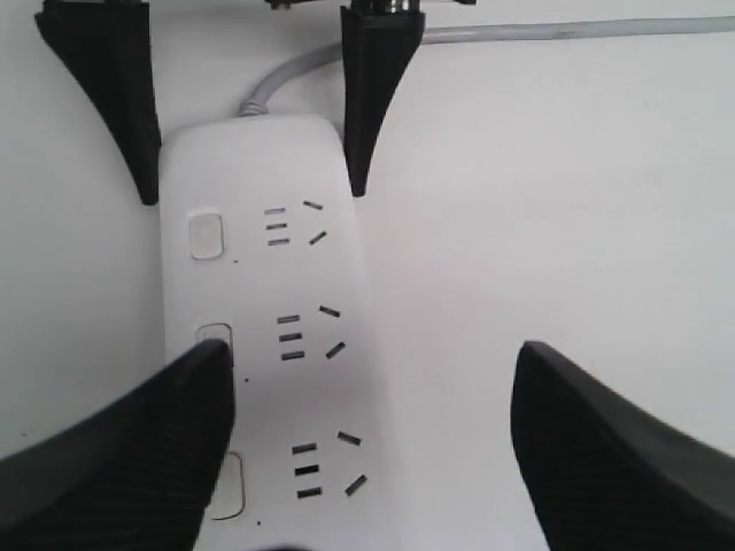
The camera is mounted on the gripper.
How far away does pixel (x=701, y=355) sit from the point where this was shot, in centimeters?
22.8 cm
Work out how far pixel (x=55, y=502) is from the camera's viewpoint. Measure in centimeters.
5.9 cm
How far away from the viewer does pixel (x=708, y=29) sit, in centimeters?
29.5 cm
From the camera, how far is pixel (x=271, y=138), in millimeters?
225 mm
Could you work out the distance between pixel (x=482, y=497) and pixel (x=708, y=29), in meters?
0.260 m
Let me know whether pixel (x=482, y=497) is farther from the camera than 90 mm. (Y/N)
Y
